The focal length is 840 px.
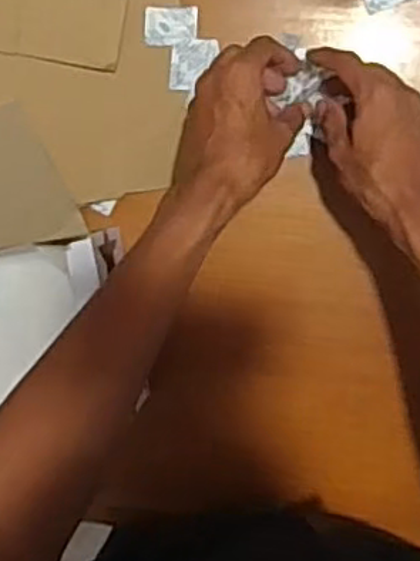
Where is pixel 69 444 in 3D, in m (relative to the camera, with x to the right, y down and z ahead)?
(-0.072, 0.084, 0.429)

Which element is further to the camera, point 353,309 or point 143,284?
point 353,309

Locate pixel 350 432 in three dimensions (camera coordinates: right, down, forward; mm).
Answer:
(115, 123, 694)

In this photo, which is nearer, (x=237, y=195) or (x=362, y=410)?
(x=237, y=195)

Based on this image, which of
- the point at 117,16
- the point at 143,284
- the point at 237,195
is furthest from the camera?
the point at 117,16

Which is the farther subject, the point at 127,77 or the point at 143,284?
the point at 127,77

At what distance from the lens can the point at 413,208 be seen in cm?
52.7

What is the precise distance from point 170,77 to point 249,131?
0.456 feet

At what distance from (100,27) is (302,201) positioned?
0.208 m

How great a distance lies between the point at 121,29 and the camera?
2.100 ft

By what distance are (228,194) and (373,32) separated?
215 mm

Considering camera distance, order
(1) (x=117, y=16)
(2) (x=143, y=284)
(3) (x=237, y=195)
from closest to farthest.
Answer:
1. (2) (x=143, y=284)
2. (3) (x=237, y=195)
3. (1) (x=117, y=16)

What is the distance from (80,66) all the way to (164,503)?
0.355 m

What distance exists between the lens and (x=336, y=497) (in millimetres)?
701

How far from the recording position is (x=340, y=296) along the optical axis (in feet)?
2.206

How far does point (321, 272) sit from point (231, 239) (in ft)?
0.251

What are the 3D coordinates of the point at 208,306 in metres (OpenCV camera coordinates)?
(-0.001, 0.021, 0.671)

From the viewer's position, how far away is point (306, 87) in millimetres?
624

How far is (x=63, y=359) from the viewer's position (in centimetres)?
45.9

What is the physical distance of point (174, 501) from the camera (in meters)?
0.688

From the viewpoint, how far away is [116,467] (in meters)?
0.671

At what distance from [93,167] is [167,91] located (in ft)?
0.274

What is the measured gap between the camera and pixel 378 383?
68.5 centimetres
